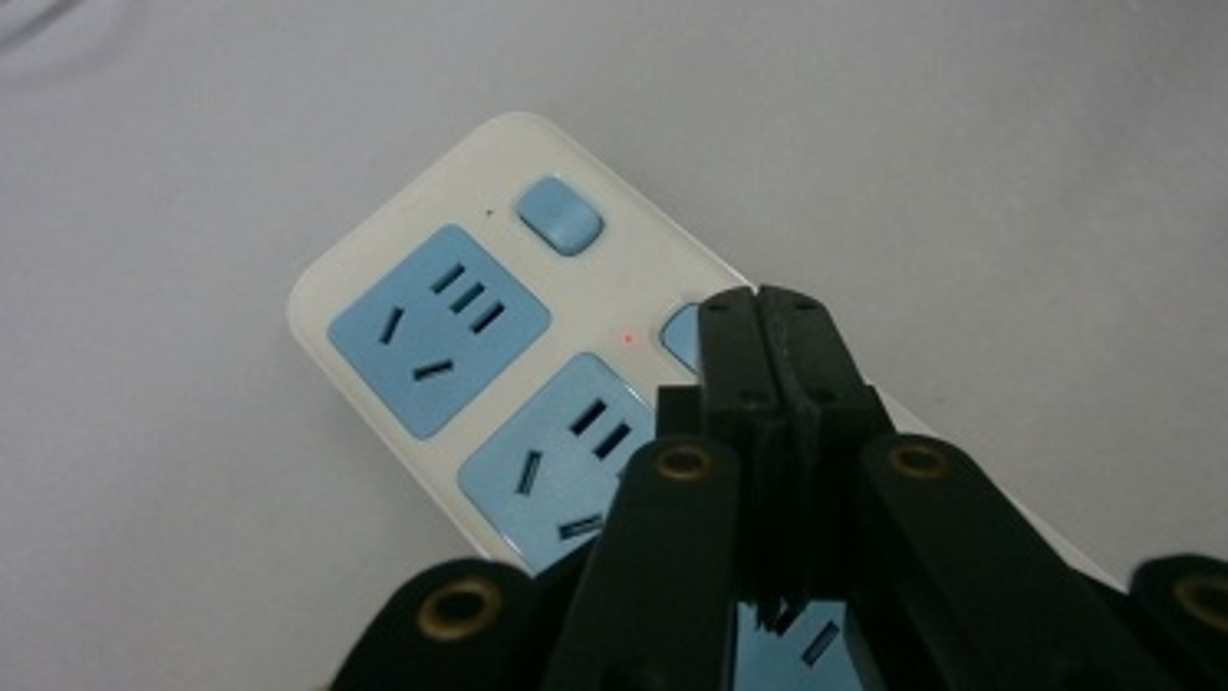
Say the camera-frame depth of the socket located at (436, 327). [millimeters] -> 142 mm
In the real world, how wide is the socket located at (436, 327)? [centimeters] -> 3.3 cm
